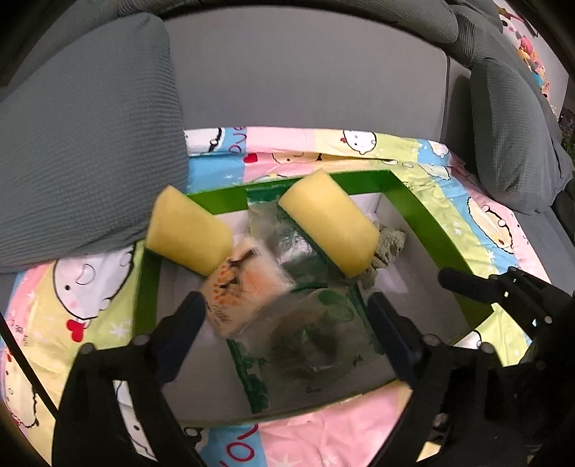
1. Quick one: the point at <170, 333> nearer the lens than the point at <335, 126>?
Yep
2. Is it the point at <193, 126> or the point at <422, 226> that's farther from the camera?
point at <193, 126>
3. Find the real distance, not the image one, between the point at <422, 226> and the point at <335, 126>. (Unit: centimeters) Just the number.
27.7
